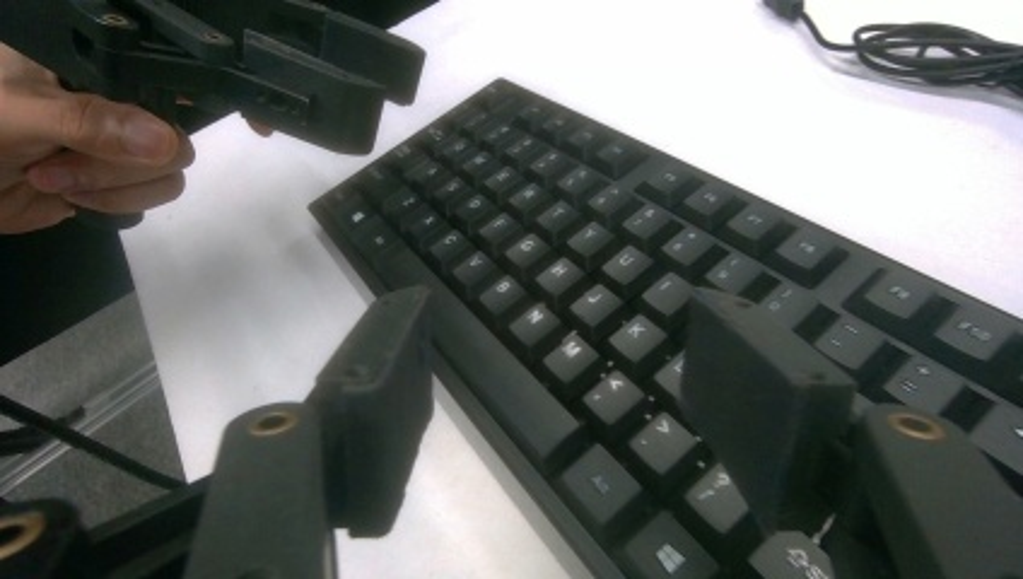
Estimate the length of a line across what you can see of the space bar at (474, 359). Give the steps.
True span ≈ 1.7 cm
Endpoints: (458, 374), (496, 340)
Apparent span = sqrt((496 - 458)^2 + (374 - 340)^2) = 51 px
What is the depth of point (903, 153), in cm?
21.1
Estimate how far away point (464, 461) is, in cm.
17.2
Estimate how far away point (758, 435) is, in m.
0.08
